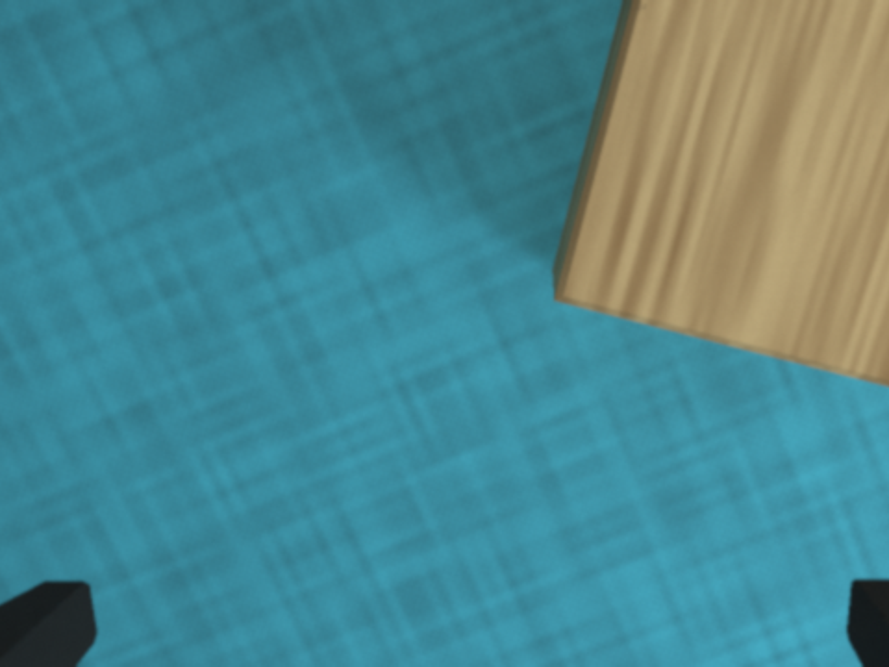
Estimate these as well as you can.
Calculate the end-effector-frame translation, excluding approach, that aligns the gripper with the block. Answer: 4.5 centimetres right; 5.4 centimetres up
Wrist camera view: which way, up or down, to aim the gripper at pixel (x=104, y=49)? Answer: up
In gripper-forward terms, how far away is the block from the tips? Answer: around 2.1 centimetres
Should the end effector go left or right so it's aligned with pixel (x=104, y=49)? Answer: left
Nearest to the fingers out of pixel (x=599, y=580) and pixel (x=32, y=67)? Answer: pixel (x=599, y=580)
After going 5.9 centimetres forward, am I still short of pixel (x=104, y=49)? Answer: yes
